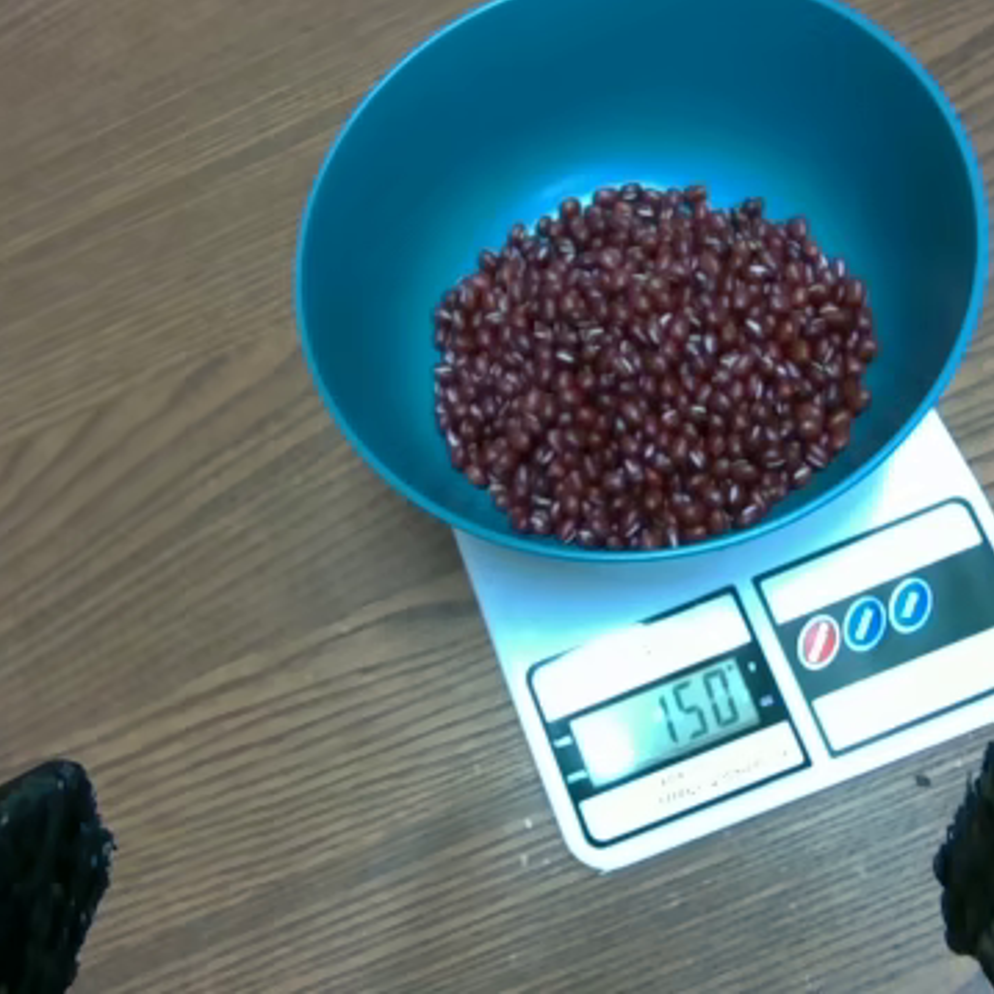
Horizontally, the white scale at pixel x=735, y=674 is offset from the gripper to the right.
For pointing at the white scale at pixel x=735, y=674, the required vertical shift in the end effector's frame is down.
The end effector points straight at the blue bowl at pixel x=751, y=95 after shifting 6.1 centimetres to the right and 6.3 centimetres up.
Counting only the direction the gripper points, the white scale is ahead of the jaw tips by 14.4 centimetres.
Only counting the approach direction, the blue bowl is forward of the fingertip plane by 21.8 centimetres.
